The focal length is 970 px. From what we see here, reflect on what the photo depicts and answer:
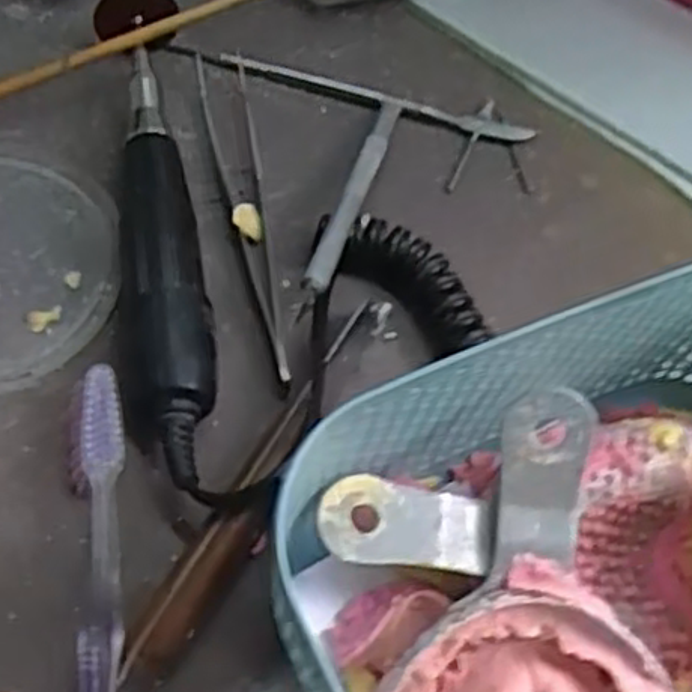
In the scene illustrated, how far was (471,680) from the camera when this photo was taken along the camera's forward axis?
240 millimetres

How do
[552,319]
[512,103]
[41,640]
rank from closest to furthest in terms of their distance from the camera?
[552,319], [41,640], [512,103]

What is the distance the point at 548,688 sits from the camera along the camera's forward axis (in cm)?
23.4

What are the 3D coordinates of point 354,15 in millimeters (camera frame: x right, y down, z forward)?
(2, -137, 412)

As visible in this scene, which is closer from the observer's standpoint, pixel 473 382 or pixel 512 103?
pixel 473 382

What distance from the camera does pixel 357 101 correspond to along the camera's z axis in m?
0.382

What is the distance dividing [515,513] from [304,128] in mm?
190

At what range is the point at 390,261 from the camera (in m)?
0.331

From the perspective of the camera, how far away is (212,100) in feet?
1.239

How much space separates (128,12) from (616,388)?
0.218 m

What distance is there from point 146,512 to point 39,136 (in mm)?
156

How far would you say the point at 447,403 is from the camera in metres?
0.238

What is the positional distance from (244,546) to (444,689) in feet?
0.222

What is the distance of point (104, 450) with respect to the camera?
27.6 cm

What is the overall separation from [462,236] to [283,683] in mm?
174

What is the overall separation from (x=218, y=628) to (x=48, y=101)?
0.696ft

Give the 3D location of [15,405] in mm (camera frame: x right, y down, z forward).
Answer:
(-105, 19, 298)

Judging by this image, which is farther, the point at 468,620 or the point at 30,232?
the point at 30,232

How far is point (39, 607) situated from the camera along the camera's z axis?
0.867ft

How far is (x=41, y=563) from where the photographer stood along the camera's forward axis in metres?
0.272

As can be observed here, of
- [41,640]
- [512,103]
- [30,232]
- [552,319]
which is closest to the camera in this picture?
[552,319]

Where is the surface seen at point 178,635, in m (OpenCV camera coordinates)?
(-0.045, 0.078, 0.254)
